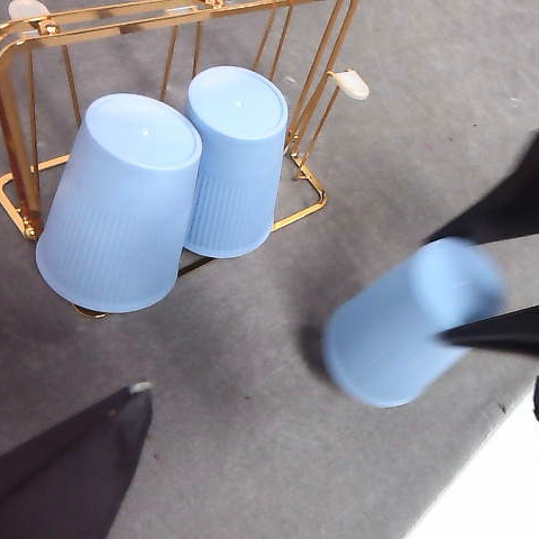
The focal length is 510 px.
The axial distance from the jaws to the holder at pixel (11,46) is 13.6 centimeters.
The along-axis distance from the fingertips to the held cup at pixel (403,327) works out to 15.0 centimeters.
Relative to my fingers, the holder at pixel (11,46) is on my left.
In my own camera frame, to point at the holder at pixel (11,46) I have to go up.
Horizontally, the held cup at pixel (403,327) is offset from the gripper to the right.
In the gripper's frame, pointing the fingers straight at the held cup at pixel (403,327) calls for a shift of 3.2 centimeters to the right and 5.8 centimeters down.
